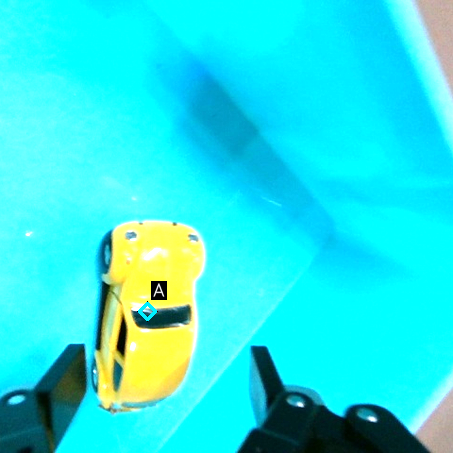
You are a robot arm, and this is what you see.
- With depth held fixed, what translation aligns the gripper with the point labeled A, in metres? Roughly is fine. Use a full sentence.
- The alignment correction needed for the point labeled A in the gripper's frame is 0.01m left and 0.03m up.
